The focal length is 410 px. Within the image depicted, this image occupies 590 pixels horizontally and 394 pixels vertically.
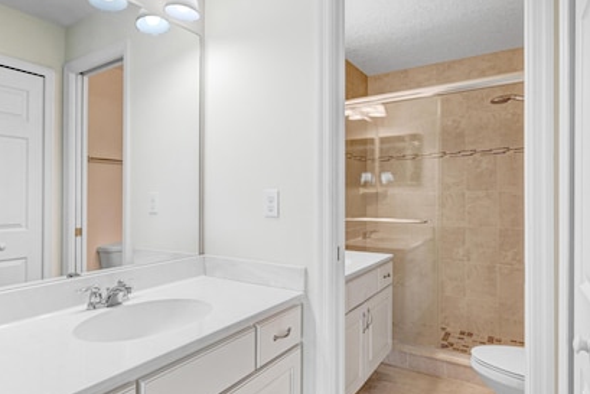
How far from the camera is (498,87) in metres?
2.94

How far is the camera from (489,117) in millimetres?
3019

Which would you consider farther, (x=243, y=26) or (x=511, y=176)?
(x=511, y=176)

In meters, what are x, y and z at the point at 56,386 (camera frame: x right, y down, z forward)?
(-0.49, 0.39, 0.78)

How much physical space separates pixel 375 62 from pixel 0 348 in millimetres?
3086

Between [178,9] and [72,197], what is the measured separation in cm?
92

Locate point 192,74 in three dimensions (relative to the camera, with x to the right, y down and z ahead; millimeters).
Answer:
(-492, -579, 1890)

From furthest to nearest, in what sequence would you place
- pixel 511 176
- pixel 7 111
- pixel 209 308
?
pixel 511 176 > pixel 209 308 > pixel 7 111

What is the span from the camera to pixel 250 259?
1788 millimetres

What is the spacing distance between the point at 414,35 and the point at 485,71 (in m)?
0.75

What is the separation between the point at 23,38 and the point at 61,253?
0.73 m

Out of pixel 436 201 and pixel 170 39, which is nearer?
pixel 170 39

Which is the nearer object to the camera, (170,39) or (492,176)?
(170,39)

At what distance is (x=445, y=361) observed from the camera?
2.76 m

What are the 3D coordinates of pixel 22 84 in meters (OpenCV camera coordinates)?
(-0.89, -0.36, 1.23)

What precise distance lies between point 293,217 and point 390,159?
183 cm

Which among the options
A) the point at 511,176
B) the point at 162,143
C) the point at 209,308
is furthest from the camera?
the point at 511,176

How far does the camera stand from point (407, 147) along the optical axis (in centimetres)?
326

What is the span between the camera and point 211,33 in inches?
75.5

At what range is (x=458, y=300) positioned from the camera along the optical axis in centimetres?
307

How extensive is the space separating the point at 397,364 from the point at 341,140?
76.1 inches

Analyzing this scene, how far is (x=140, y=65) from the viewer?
1.69m

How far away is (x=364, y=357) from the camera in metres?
2.28
